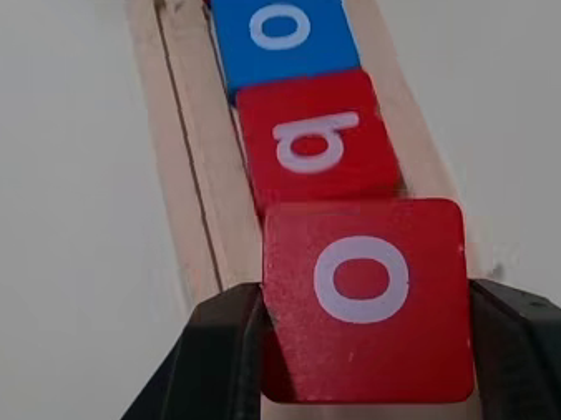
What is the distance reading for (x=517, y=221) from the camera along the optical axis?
0.476ft

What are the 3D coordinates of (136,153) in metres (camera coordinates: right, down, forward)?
(-0.034, -0.013, 0.160)

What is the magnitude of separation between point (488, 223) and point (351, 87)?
4.3 centimetres

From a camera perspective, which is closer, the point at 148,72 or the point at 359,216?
the point at 359,216

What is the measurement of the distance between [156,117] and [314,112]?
35mm

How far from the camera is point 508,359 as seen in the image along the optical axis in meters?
0.080

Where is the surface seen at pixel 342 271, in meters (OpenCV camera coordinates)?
(0.009, 0.009, 0.098)

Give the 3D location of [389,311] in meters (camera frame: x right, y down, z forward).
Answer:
(0.016, 0.015, 0.094)

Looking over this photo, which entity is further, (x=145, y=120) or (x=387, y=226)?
(x=145, y=120)

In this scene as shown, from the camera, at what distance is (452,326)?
0.300 ft

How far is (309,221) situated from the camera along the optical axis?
0.103m

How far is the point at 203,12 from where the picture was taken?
6.19 inches

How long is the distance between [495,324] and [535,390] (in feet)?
0.054

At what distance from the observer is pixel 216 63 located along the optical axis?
0.150m

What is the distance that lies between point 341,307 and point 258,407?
2.1 cm

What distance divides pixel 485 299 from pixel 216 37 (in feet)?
0.288

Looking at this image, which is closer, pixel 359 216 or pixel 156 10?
pixel 359 216

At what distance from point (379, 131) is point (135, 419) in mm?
86

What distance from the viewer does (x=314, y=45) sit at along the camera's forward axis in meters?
0.146

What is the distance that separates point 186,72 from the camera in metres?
0.150

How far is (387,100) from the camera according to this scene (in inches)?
5.73
